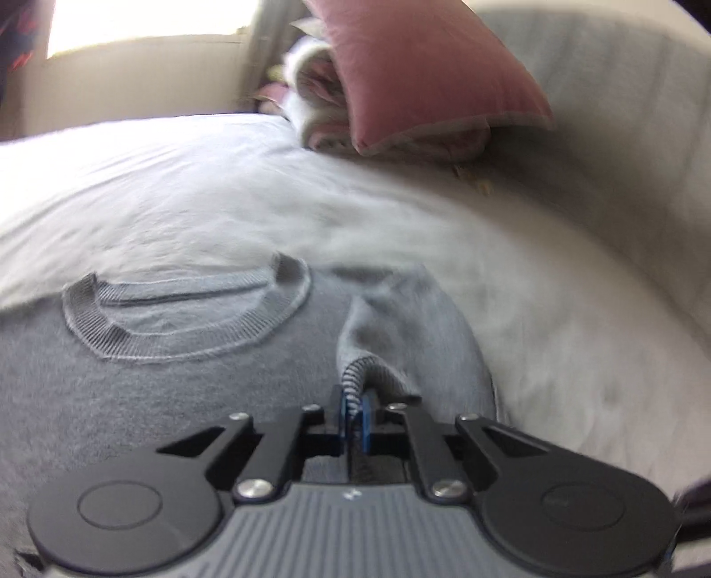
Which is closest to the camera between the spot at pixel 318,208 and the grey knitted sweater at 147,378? the grey knitted sweater at 147,378
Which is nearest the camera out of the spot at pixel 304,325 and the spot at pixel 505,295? the spot at pixel 304,325
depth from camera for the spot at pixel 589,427 18.9 cm
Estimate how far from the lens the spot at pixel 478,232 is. 41.9 cm
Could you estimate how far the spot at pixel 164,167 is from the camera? 43.5 cm
